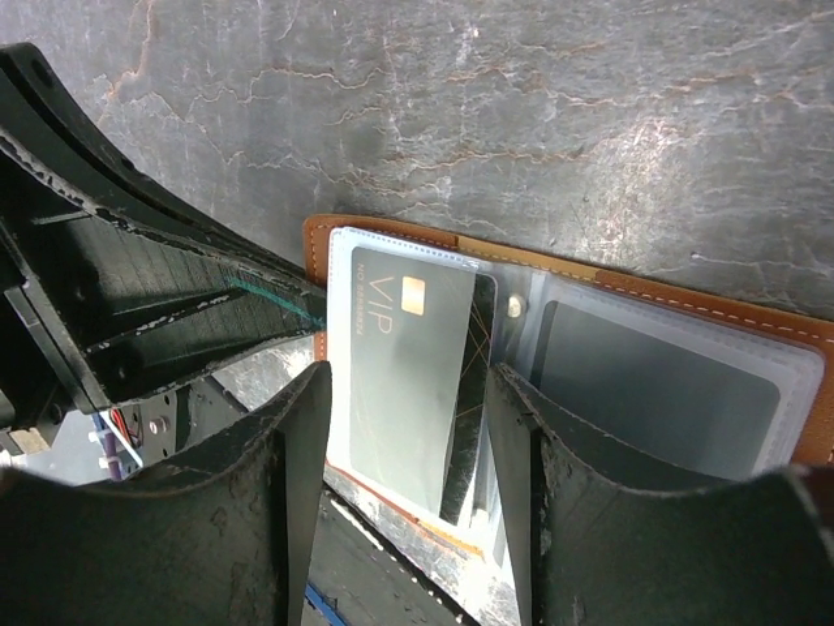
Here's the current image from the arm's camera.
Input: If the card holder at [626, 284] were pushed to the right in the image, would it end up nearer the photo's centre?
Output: No.
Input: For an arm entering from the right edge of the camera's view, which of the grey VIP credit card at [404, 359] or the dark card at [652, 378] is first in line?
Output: The dark card.
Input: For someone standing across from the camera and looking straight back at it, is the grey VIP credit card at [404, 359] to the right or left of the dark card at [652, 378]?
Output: Right.
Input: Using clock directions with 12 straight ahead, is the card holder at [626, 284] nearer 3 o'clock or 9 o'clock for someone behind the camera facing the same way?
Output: 3 o'clock.
